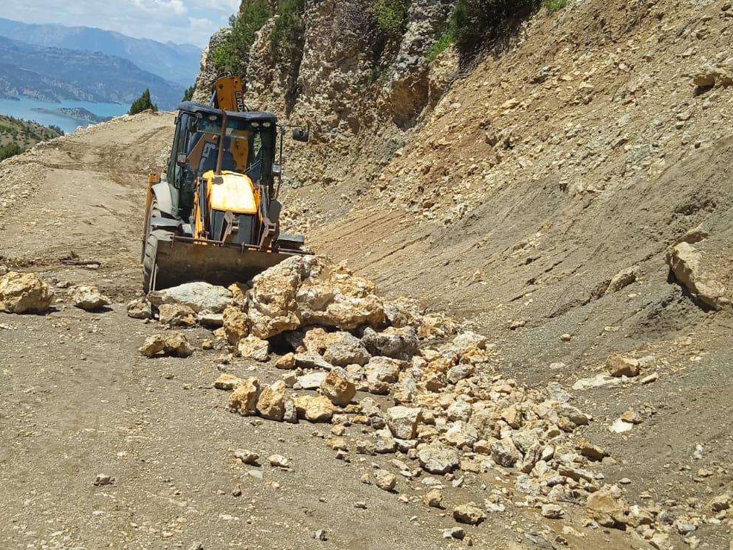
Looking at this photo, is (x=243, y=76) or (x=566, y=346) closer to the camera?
(x=566, y=346)

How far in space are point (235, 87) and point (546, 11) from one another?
565 cm

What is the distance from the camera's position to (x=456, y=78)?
14597 millimetres

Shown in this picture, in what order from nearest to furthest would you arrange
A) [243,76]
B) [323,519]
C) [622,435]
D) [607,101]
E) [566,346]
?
1. [323,519]
2. [622,435]
3. [566,346]
4. [607,101]
5. [243,76]

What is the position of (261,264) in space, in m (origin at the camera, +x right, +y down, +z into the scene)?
(-1.30, -0.12, 9.20)

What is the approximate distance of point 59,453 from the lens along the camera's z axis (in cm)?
482

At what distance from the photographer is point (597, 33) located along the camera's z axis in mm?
12302

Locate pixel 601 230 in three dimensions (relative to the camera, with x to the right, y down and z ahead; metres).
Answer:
(2.58, -0.49, 8.59)

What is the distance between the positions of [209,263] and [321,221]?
638 centimetres

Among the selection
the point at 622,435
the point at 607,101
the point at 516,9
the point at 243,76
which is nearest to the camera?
the point at 622,435

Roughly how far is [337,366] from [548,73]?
7684 mm

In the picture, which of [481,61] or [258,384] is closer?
[258,384]

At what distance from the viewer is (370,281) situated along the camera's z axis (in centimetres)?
1043

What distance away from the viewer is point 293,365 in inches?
279

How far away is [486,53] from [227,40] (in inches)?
623

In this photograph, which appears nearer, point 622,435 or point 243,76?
point 622,435

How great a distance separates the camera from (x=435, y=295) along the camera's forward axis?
9.32m

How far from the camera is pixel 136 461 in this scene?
4880 millimetres

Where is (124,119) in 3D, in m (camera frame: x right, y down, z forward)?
(-11.01, -7.07, 33.25)

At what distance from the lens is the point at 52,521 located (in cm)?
402

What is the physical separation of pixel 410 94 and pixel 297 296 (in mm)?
9176

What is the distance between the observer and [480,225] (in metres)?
10.7

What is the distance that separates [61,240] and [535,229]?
767cm
